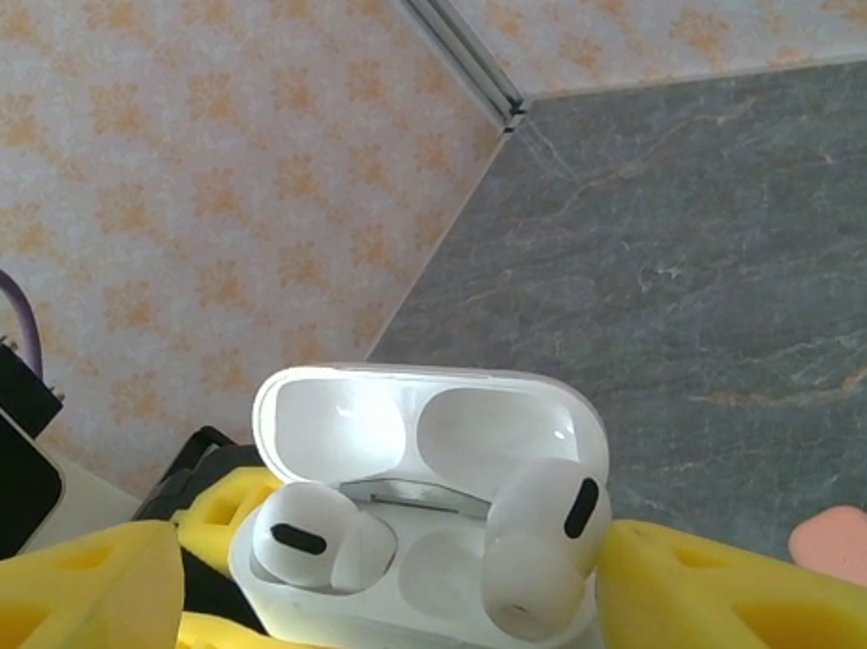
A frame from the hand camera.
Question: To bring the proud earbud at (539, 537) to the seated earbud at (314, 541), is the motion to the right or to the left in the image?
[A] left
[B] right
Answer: A

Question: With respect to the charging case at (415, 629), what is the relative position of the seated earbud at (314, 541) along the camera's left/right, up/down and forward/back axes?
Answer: 0.6 in left / 0.4 in up / 0.2 in forward

